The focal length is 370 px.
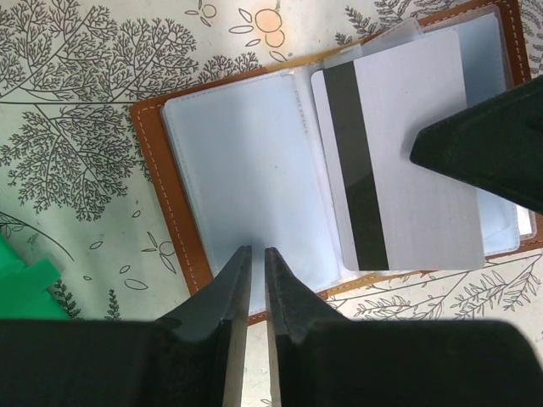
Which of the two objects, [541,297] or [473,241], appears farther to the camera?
[541,297]

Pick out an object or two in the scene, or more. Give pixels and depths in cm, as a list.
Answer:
- silver credit card (415, 212): 14.2 cm
- brown card holder (167, 201): 15.2 cm

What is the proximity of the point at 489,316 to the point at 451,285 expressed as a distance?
28mm

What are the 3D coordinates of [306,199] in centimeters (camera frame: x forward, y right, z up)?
(15.3, 1.5, 0.2)

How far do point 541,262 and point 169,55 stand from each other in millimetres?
200

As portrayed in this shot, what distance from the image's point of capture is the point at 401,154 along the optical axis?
0.14m

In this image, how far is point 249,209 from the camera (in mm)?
151

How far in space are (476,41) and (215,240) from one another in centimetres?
13.1

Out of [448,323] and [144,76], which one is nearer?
[448,323]

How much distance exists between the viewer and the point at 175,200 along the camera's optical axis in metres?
0.15

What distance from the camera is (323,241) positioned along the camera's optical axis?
0.16 m

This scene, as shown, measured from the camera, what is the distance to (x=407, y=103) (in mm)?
134

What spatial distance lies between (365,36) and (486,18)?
0.05 metres

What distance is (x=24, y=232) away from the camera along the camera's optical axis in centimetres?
14.6

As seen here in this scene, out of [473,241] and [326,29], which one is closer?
[473,241]

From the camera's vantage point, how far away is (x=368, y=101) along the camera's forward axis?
139mm

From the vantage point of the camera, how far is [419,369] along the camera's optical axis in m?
0.03

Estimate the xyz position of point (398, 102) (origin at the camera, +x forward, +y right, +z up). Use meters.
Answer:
(0.135, 0.047, 0.037)
